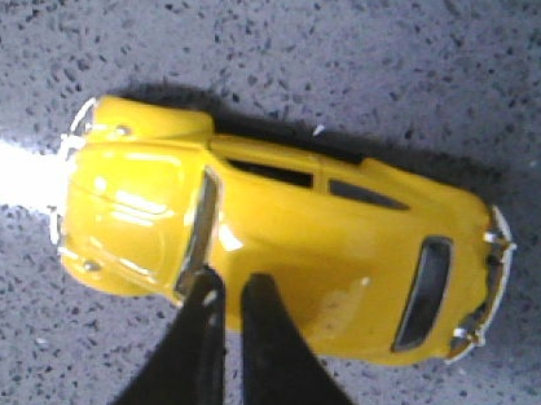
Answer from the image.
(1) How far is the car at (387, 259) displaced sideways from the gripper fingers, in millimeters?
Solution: right: 34 millimeters
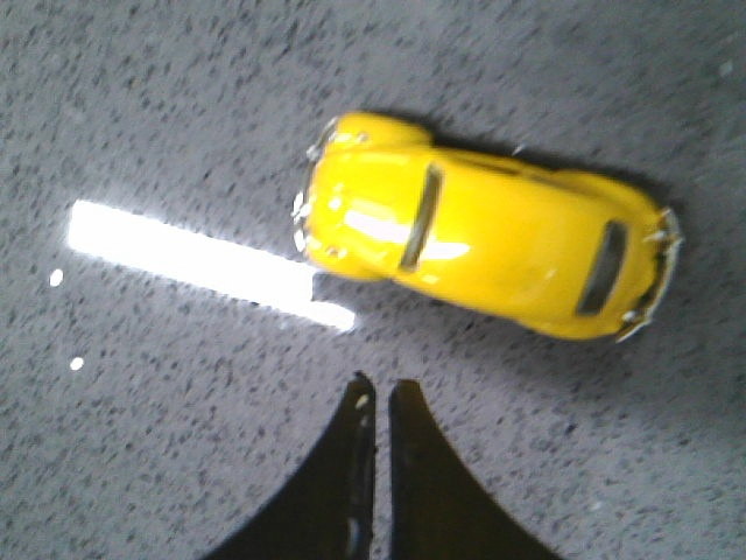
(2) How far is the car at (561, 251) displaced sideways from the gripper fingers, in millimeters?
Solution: right: 49 millimeters
